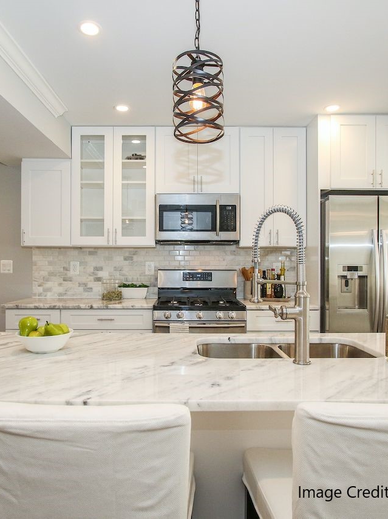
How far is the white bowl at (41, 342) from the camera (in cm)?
143.8
